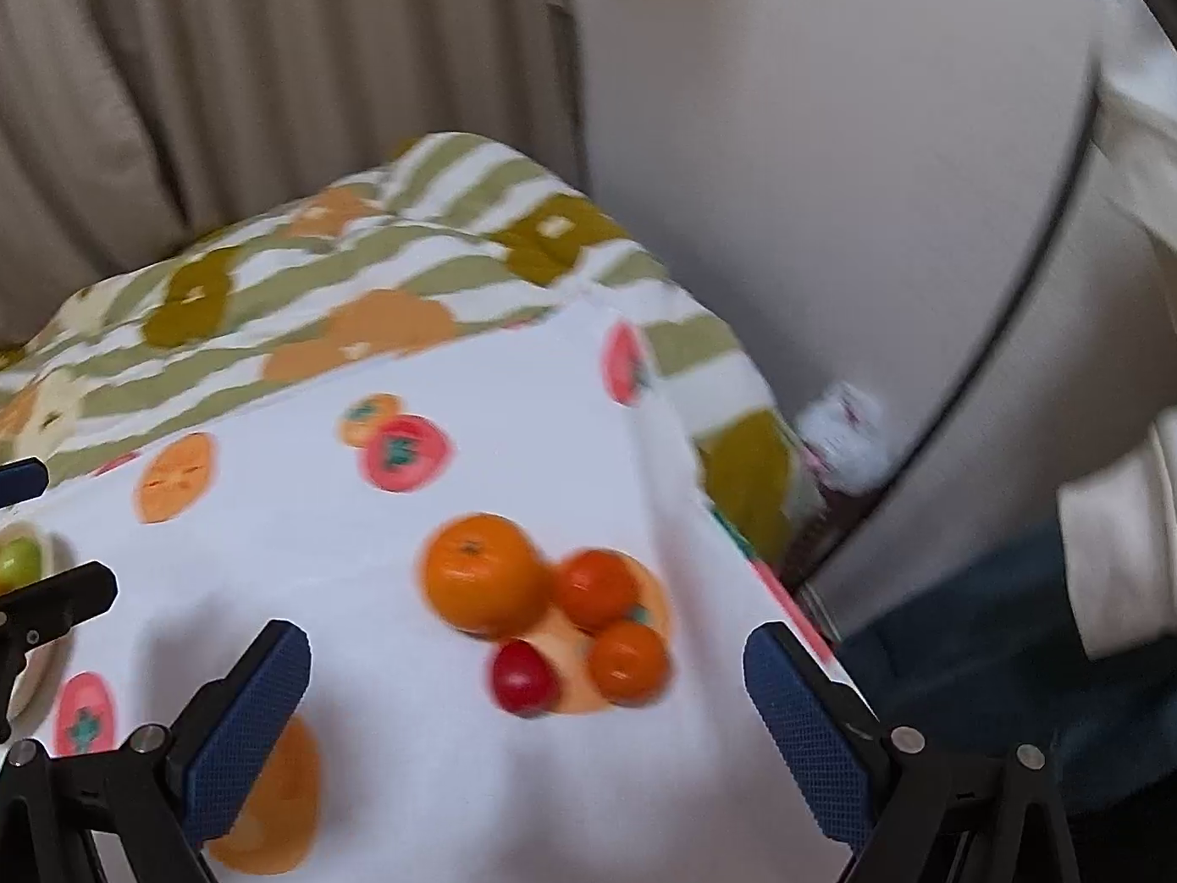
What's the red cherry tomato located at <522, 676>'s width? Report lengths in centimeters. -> Probably around 3.1 cm.
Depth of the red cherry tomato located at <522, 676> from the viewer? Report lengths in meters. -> Roughly 0.213 m.
